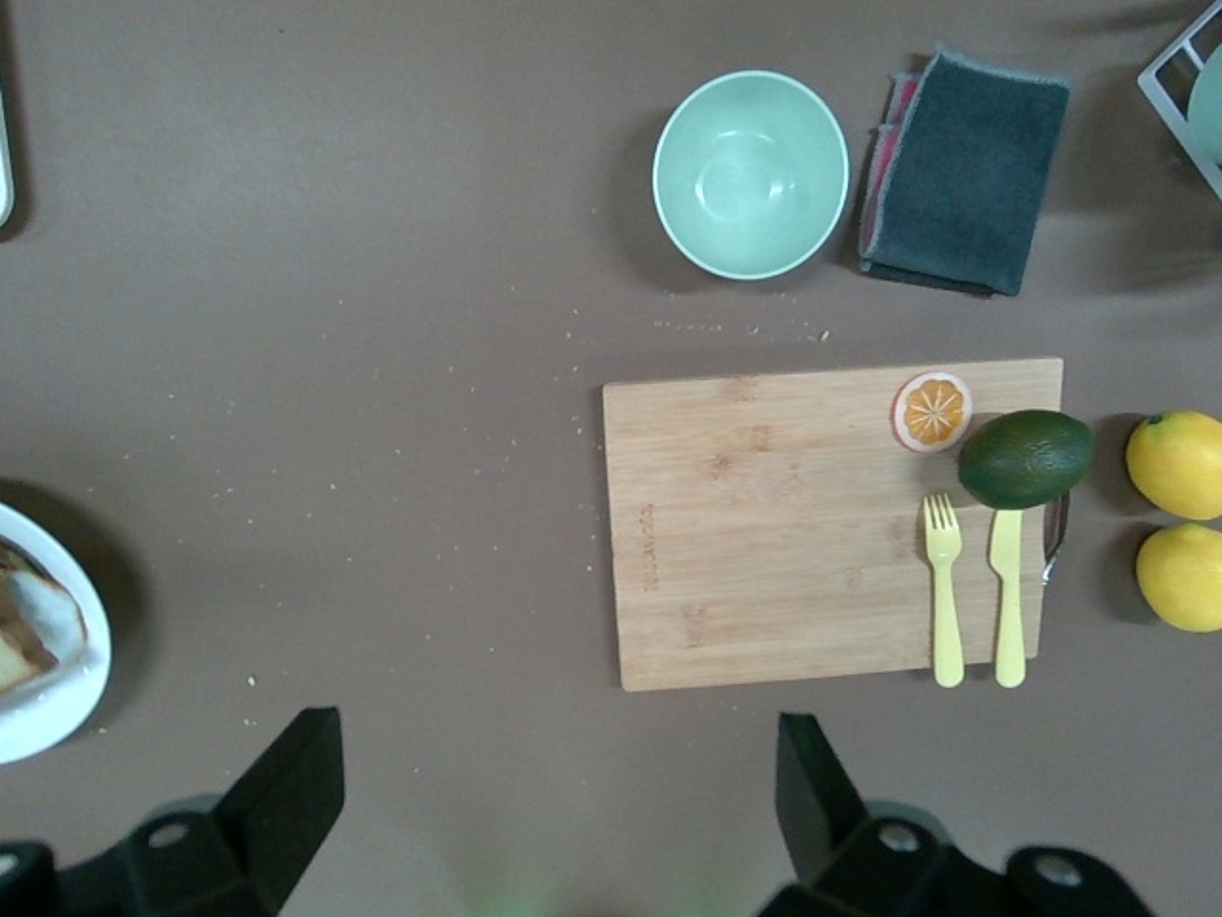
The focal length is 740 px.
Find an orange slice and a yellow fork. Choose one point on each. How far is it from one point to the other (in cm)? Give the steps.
Orange slice: at (930, 411), depth ≈ 51.9 cm
Yellow fork: at (944, 539), depth ≈ 53.4 cm
Difference across the image ≈ 9.3 cm
Depth difference = 53.4 - 51.9 = 1.5 cm
Total distance = √(difference across the image² + depth difference²) = √(9.3² + 1.5²) = 9.4 cm
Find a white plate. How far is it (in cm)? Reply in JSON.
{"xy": [44, 711], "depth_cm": 53.7}
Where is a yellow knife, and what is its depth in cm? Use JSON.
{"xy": [1007, 524], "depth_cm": 54.2}
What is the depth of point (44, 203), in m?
0.481
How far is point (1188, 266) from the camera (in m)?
0.518
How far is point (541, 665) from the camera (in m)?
0.574
